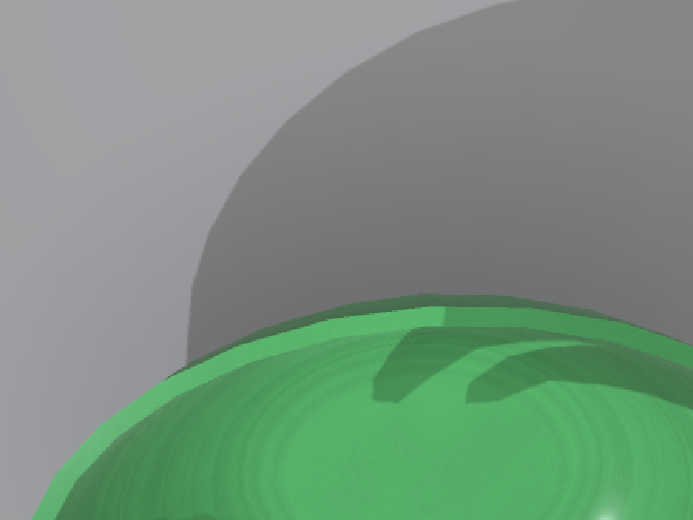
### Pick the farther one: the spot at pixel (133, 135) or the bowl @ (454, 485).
The bowl @ (454, 485).

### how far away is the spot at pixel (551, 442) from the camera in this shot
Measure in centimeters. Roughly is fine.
Maybe 15 cm.

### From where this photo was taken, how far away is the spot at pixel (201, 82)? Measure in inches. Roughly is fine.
The camera is 4 in from the spot at pixel (201, 82).

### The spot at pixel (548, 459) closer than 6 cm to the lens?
no

